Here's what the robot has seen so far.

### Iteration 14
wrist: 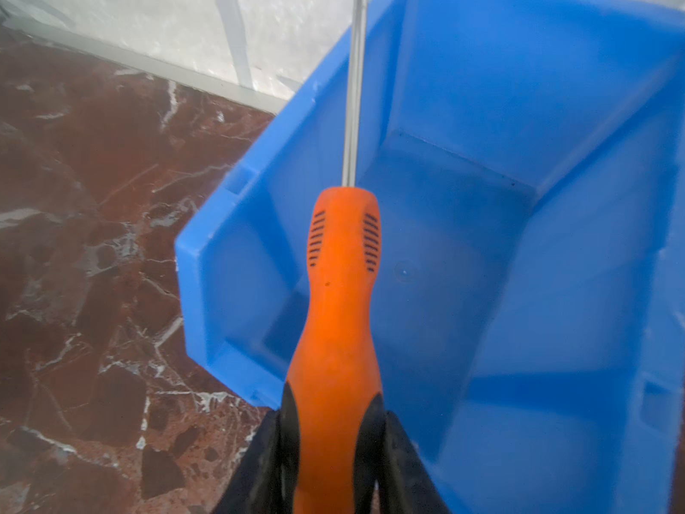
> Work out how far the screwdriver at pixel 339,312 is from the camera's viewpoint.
7.9 centimeters.
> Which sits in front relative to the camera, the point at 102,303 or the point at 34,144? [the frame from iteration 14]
The point at 102,303.
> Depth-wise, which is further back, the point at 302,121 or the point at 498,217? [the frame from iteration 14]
The point at 498,217.

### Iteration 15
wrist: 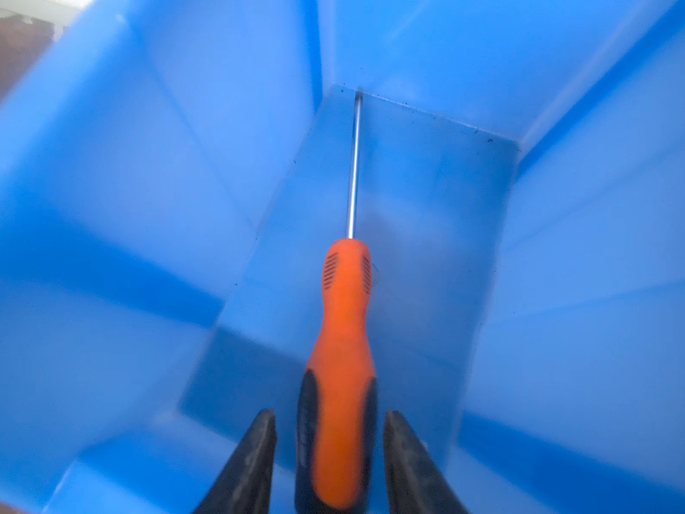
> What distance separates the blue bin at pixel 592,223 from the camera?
10.3 centimeters.

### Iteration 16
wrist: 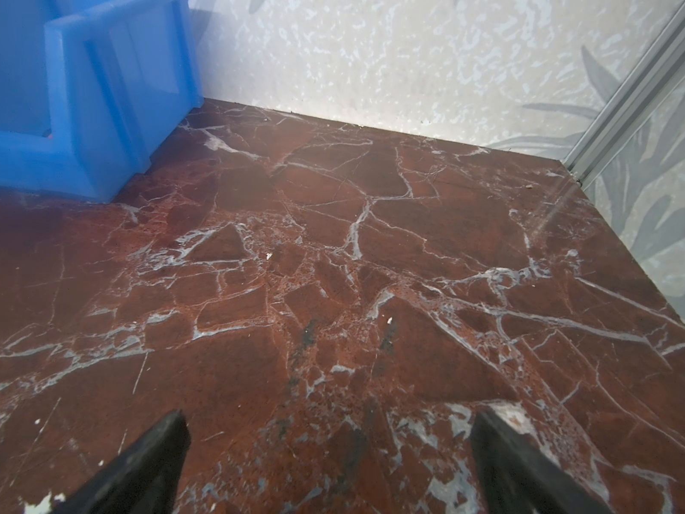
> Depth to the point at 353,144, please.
35.4 centimeters.
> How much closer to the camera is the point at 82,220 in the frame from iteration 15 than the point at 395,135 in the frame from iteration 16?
31.9 centimeters.
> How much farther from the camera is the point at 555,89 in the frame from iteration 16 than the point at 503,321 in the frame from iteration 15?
25.3 centimeters.
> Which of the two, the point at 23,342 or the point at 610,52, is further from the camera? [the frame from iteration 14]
The point at 23,342.
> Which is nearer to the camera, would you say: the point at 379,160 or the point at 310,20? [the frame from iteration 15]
The point at 310,20.
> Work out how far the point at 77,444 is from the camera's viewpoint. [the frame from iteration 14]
17.2 centimeters.
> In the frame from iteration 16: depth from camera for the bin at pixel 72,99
18.4 centimeters.
